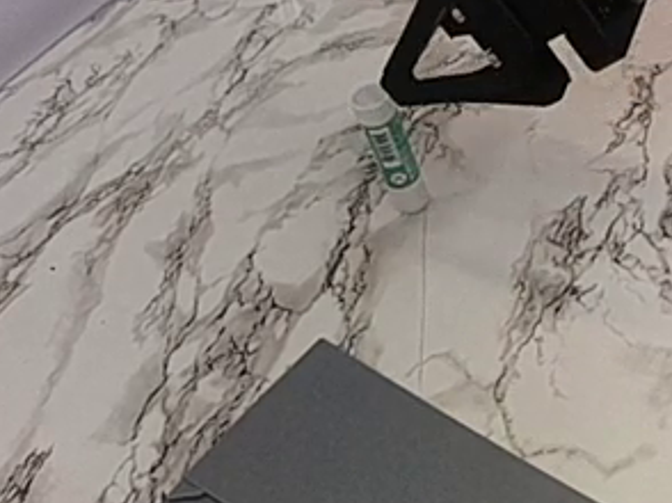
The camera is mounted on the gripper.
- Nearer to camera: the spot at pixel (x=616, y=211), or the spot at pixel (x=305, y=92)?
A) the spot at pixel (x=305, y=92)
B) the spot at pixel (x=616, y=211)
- B
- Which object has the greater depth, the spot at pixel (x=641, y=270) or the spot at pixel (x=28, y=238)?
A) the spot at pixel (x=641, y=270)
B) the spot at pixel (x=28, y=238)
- B
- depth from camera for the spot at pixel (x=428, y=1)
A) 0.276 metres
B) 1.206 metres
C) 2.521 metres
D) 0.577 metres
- A
